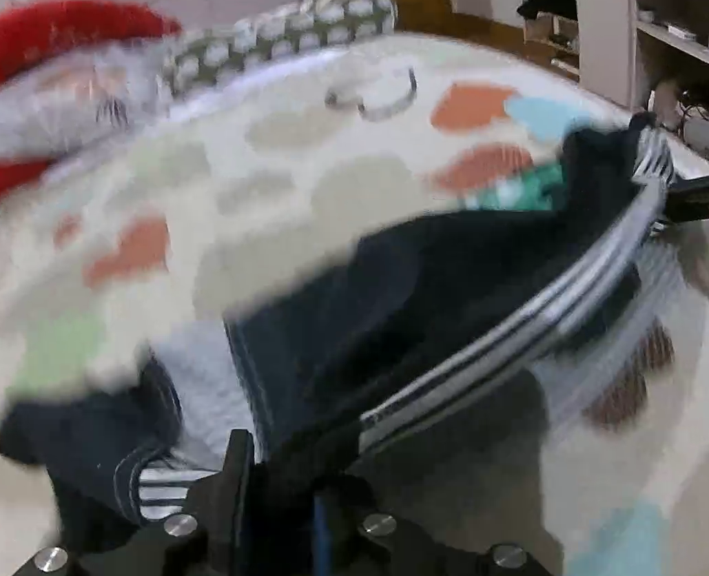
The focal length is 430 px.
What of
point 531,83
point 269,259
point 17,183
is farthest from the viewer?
point 17,183

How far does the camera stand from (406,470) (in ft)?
0.556

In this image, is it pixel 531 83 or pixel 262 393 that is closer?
pixel 262 393

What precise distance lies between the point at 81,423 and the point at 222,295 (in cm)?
12.9

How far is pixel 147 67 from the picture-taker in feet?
2.203

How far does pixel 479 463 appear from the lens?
0.167 metres

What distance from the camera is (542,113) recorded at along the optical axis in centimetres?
36.6

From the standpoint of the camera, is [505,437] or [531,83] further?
[531,83]

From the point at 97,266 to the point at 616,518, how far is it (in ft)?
1.336

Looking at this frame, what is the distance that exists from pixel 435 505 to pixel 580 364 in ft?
0.328

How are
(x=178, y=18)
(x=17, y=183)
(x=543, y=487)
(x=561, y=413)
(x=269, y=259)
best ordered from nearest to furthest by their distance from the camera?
(x=543, y=487) → (x=561, y=413) → (x=269, y=259) → (x=17, y=183) → (x=178, y=18)

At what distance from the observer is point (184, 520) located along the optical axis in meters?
0.069

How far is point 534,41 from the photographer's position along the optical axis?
203.7 cm

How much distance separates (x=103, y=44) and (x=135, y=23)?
10.4 centimetres

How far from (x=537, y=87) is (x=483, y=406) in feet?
1.249

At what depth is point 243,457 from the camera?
0.319ft

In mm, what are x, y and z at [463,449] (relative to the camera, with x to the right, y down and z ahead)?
(50, 69, 172)

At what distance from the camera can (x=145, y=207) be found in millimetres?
375

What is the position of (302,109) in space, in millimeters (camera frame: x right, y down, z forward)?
(-52, -206, 456)

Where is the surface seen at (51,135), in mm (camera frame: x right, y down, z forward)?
(-464, -262, 517)

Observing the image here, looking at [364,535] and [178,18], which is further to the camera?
[178,18]

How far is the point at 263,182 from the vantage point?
1.175 ft

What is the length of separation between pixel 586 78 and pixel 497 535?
6.043ft
